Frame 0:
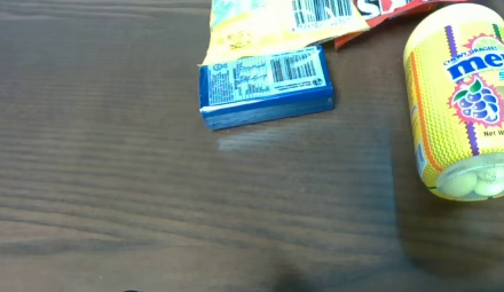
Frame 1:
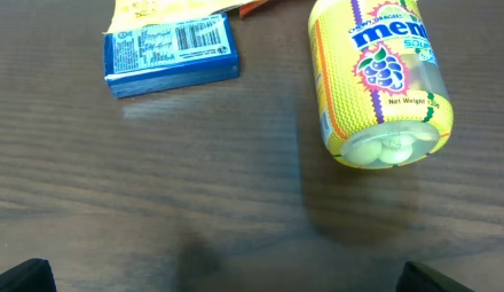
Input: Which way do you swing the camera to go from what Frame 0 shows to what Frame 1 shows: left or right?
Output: right
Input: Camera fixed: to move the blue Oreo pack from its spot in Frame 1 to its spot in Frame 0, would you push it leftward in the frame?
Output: no
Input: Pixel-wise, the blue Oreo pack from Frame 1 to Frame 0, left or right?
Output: right
